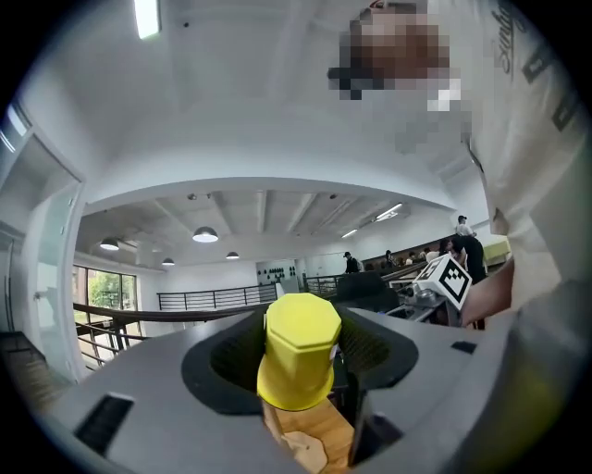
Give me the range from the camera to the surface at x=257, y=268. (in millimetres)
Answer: 7332 millimetres
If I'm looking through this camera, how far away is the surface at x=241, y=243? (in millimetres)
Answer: 6777 millimetres
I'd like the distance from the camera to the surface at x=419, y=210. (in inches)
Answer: 172.2 inches
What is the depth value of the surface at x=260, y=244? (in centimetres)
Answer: 701.1 centimetres
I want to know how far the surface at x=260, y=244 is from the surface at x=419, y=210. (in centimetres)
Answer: 729.7 centimetres
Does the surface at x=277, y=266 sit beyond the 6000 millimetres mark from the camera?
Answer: Yes
